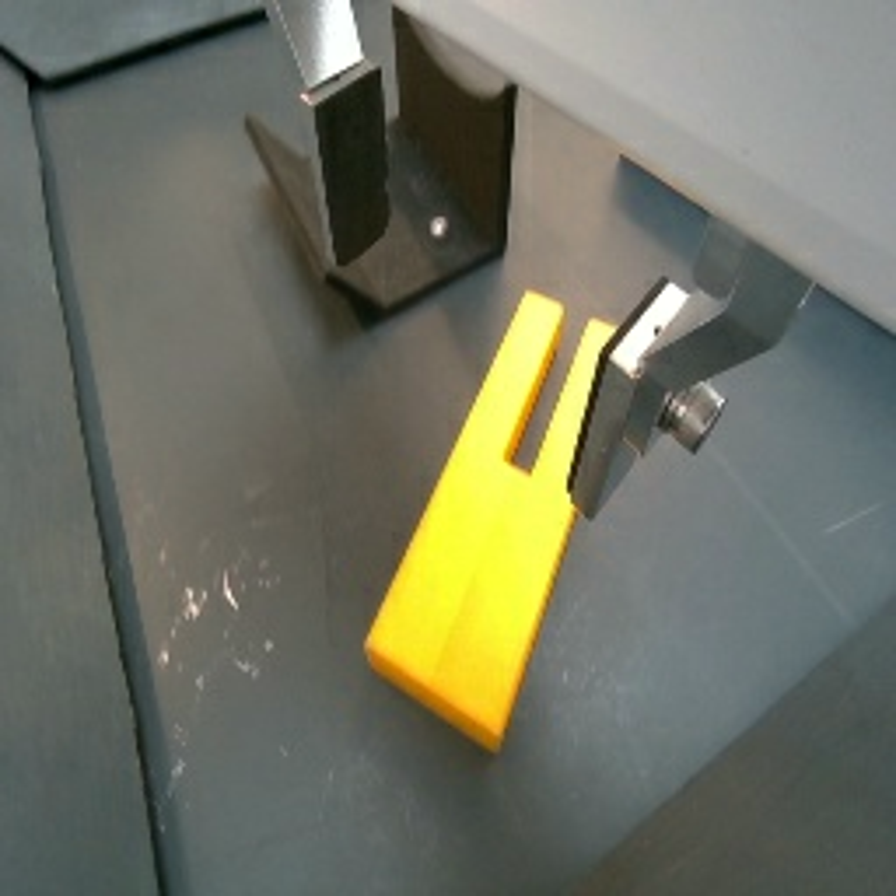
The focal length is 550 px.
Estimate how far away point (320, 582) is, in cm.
22.4
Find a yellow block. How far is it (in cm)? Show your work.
Location: (456, 631)
Endpoints: (434, 495), (566, 540)
Span in the image = sqrt((566 - 434)**2 + (540 - 495)**2) = 139 px
Real span ~ 5.3 cm
Depth = focal length * real span / span in the image = 550 * 5.3 / 139 = 21.0 cm
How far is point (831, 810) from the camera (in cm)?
15.0
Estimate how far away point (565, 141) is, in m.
0.358
